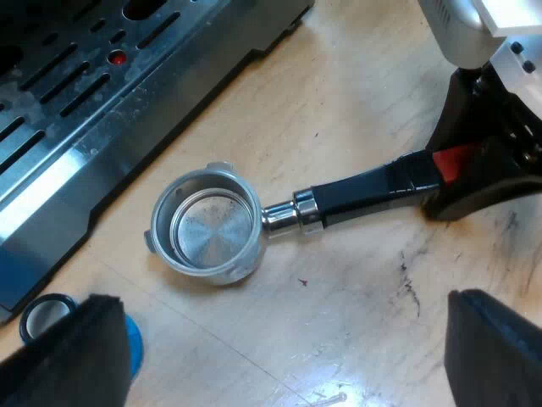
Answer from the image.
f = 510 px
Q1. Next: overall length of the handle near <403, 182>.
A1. 7.0 cm

